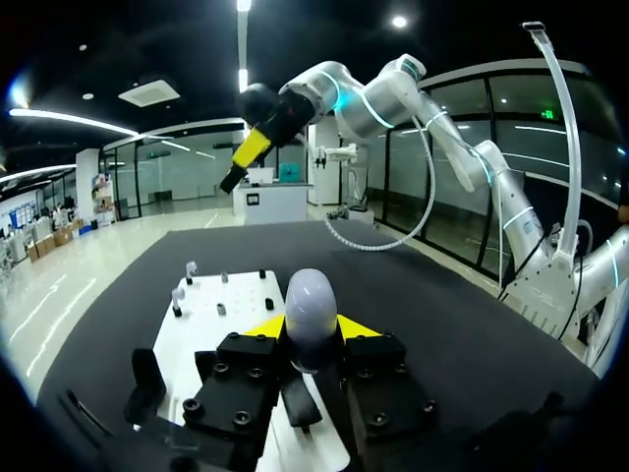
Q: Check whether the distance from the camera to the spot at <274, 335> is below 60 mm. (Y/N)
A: N
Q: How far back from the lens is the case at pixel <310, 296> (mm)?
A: 90 mm
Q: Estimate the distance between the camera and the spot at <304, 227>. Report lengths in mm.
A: 617 mm
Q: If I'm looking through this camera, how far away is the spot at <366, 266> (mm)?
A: 371 mm
